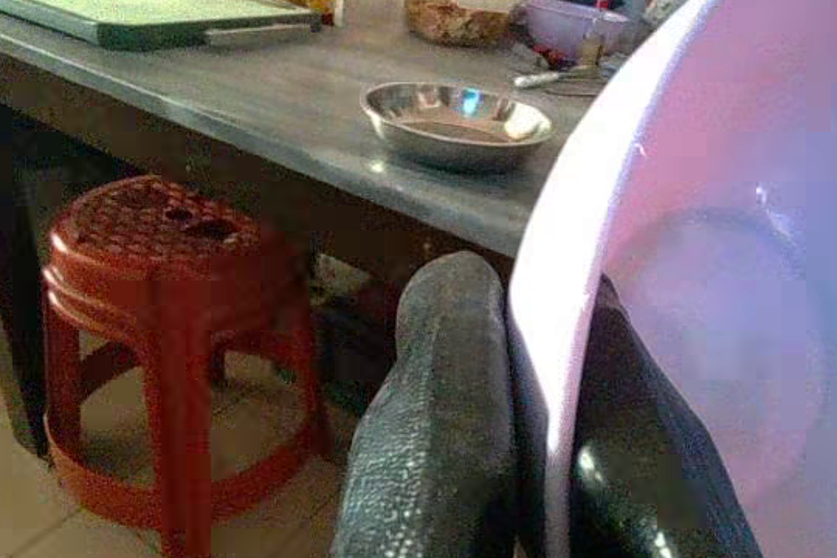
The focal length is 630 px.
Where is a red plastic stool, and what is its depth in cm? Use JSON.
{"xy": [171, 287], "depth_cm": 66.9}
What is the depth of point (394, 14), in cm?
73.2
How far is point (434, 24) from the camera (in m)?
0.773
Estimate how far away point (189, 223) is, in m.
0.760
